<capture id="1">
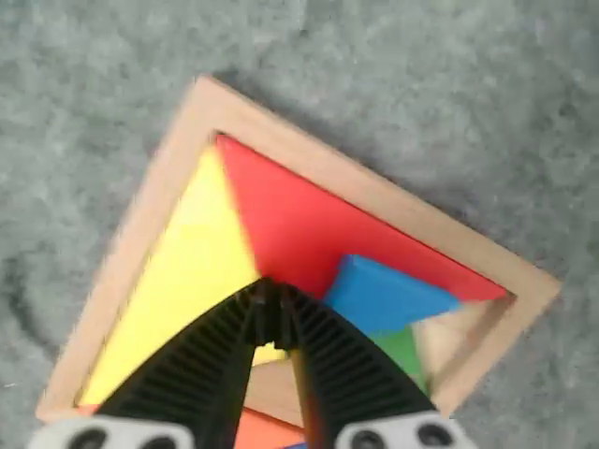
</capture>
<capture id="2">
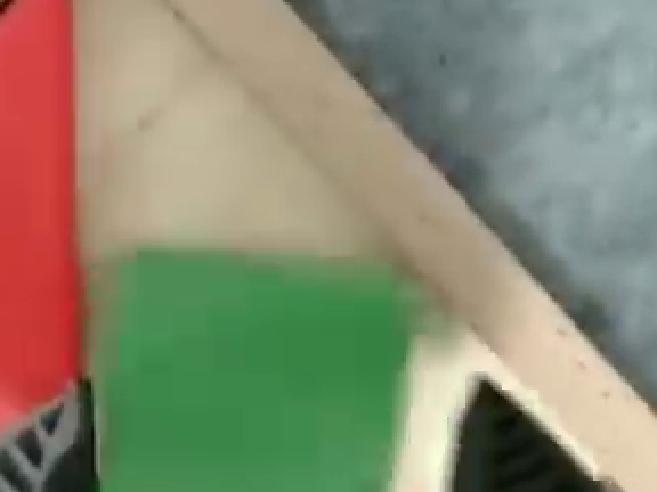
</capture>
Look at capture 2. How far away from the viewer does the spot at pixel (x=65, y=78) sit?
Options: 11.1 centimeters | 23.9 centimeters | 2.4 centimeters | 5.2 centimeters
11.1 centimeters
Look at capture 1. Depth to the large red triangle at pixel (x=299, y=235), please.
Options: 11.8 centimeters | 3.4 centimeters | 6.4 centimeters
11.8 centimeters
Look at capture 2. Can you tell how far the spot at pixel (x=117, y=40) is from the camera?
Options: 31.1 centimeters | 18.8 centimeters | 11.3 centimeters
11.3 centimeters
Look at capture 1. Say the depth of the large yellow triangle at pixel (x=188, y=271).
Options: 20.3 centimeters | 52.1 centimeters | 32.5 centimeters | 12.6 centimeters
12.6 centimeters
